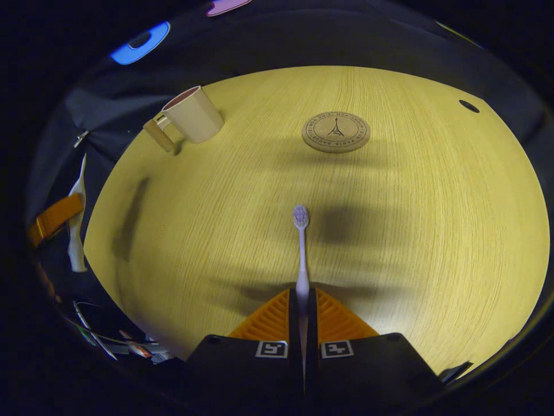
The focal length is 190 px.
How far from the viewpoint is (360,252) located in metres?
0.148

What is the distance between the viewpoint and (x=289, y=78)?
0.335m

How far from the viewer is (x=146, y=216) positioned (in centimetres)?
26.0

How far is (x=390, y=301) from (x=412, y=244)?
0.064 metres

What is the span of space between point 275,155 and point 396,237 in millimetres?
174

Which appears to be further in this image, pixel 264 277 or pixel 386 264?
pixel 264 277

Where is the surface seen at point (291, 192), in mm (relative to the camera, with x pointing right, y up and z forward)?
(15, 18, 195)

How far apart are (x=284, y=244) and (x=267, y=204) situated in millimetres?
52

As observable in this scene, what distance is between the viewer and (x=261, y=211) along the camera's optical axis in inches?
7.72

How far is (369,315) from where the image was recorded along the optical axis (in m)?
0.121

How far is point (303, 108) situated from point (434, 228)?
266mm

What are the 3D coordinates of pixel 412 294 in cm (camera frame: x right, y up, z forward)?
(11.9, -8.7, 11.5)

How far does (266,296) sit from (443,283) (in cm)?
17.3

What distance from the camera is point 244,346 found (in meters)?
0.061

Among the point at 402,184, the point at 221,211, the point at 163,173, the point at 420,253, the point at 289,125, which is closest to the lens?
the point at 420,253

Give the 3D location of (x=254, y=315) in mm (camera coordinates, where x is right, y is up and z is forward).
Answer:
(-16, -77, 99)

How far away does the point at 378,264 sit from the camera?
13.9 centimetres

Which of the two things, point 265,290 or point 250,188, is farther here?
point 250,188

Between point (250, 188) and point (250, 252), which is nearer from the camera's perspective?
point (250, 252)

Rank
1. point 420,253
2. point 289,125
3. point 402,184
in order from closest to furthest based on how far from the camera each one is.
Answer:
point 420,253 → point 402,184 → point 289,125

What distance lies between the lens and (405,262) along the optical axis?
0.428ft

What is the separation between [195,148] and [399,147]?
315 mm

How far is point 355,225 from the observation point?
16.1 centimetres
